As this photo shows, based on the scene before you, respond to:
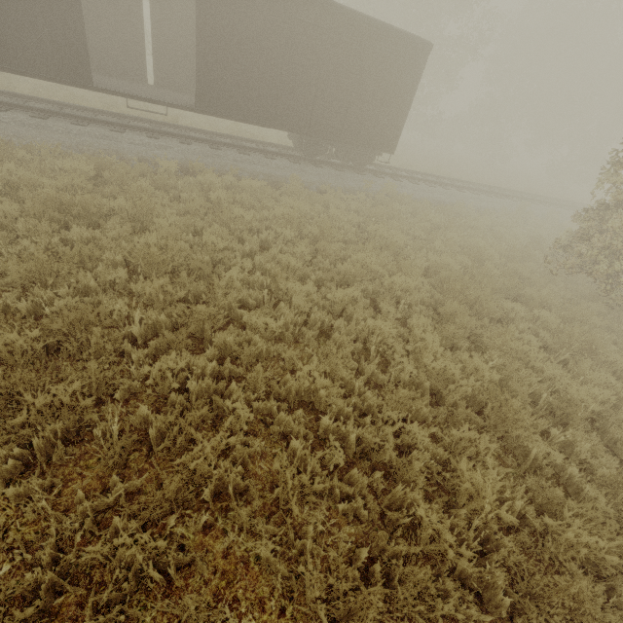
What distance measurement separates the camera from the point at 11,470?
285cm

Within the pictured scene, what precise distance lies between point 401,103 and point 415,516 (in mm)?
13641

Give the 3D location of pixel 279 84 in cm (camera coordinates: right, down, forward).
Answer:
(-105, -756, 1037)

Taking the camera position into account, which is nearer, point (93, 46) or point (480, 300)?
point (480, 300)

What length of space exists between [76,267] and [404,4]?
27006 millimetres

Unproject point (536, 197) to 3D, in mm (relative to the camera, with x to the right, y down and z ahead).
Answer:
(15362, -7797, 21234)

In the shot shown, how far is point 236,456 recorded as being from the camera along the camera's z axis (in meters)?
3.35

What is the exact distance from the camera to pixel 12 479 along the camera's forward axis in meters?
2.91

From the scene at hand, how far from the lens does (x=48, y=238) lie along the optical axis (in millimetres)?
5336

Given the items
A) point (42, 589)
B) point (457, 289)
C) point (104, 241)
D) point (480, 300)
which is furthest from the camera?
point (480, 300)

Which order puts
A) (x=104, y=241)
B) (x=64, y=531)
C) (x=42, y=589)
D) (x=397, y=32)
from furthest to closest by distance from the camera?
(x=397, y=32), (x=104, y=241), (x=64, y=531), (x=42, y=589)

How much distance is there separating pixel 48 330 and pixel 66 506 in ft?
7.15

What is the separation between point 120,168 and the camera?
25.6ft

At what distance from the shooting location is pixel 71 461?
313cm

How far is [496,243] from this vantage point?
1148 centimetres

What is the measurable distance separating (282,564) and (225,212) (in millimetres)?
6786

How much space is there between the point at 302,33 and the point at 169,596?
1321cm

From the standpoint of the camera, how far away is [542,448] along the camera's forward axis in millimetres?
4160

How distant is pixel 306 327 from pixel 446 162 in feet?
98.5

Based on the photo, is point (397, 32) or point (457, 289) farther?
point (397, 32)

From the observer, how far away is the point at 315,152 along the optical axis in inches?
499

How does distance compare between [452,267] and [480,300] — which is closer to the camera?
[480,300]
